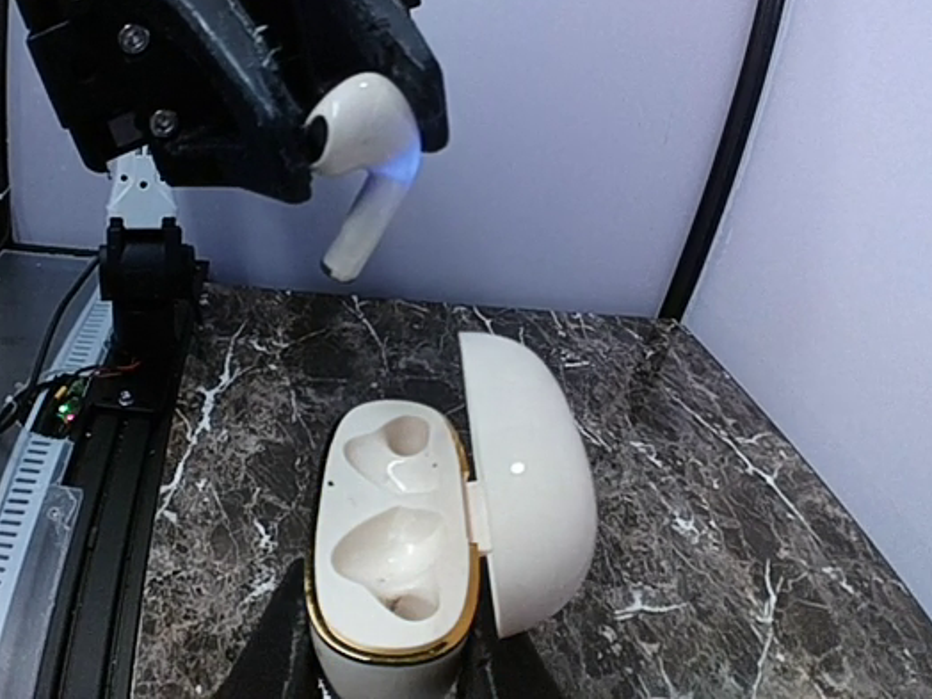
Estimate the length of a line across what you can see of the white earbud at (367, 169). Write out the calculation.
Real span ≈ 2.5 cm
Endpoints: (356, 76), (377, 243)
Apparent span = √((377 - 356)² + (243 - 76)²) = 168 px
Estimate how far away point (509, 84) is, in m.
0.74
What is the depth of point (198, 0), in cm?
8.8
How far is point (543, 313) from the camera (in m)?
0.83
